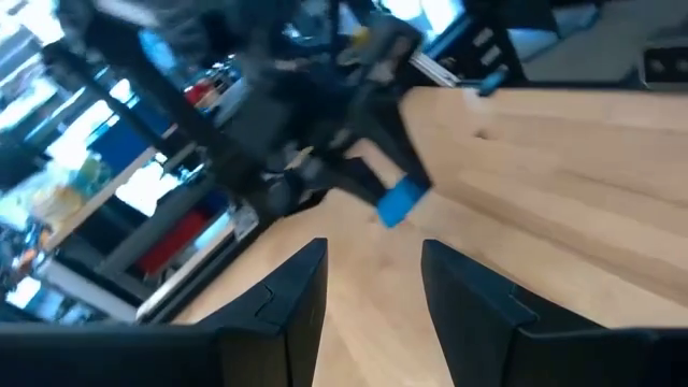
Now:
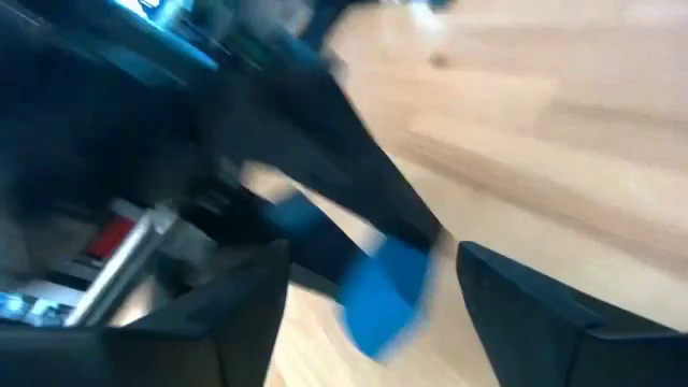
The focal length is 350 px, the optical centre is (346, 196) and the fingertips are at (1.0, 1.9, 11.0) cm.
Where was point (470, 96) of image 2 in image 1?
[501, 160]
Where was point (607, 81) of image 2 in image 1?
[594, 160]
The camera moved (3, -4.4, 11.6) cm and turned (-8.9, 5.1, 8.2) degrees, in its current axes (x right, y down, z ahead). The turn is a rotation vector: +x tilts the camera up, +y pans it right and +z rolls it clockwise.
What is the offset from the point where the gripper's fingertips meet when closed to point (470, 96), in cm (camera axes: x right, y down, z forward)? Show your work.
Same point in image 1: (501, 160)
Lens distortion: small, but the point shifts too little to triangulate reliably
Estimated depth ≈ 27.6 cm
Right of the camera = (x - centre x) × depth / focal length = (470 - 346) × 27.6 / 350 = 9.8 cm
Down from the camera = (y - centre y) × depth / focal length = (96 - 196) × 27.6 / 350 = -7.9 cm
From the fingertips = (right, down, depth) - fingertips = (9.8, -7.9, 27.6) - (1.0, 1.9, 11.0) = (8.8, -9.8, 16.6) cm
Between the fingers? no
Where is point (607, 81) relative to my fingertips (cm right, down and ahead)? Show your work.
Same point in image 1: (594, 160)
Lens distortion: small
With the camera's turn undone = (594, 160) rotated by (8.9, -5.1, -8.2) degrees = (546, 75)
Parallax in x = 546 - 607 = -61 px
Pixels from centre = 546 - 346 = 200 px
Depth = (focal length × move right - pixels from centre × move ahead) / parallax = (350 × 3 - 200 × 11.6) / (-61) = (1050 - 2320) / (-61) = -1270 / (-61) = 20.8 cm
Right of the camera ≈ 15.8 cm
Down from the camera ≈ -7.0 cm
From the fingertips = (right, down, depth) - fingertips = (15.8, -7.0, 20.8) - (1.0, 1.9, 11.0) = (14.8, -8.9, 9.8) cm
Between the fingers? no
